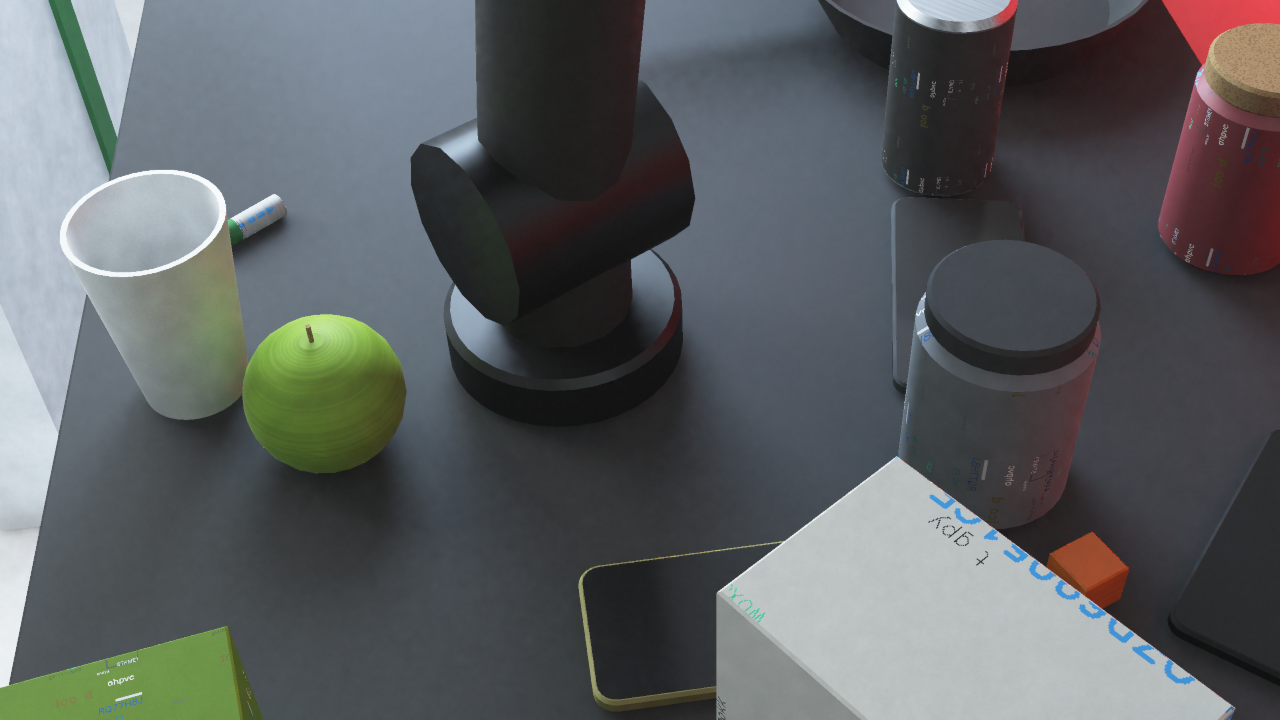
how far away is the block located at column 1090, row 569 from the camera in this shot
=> 714 mm
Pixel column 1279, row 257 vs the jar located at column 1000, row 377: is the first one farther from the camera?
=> yes
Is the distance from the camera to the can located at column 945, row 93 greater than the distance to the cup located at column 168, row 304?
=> yes
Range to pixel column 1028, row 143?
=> 970 mm
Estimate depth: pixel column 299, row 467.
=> 776 mm
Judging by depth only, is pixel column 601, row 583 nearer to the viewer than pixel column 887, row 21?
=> yes
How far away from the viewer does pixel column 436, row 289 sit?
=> 896 mm
